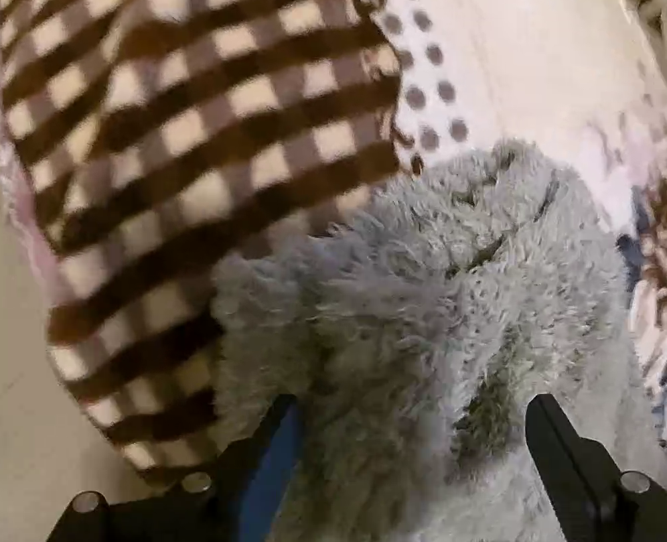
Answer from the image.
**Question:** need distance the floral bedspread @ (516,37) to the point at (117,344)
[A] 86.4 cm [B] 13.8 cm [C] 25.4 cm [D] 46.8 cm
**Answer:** [C] 25.4 cm

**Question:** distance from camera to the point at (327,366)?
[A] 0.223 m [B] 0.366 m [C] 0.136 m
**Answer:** [C] 0.136 m

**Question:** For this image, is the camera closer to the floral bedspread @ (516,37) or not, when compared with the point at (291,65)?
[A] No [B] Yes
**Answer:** [A] No

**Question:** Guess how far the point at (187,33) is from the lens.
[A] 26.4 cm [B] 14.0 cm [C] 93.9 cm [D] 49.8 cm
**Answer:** [B] 14.0 cm

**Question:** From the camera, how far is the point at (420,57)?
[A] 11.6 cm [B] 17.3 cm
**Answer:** [B] 17.3 cm

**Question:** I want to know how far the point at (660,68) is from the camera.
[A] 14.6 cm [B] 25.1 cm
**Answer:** [B] 25.1 cm

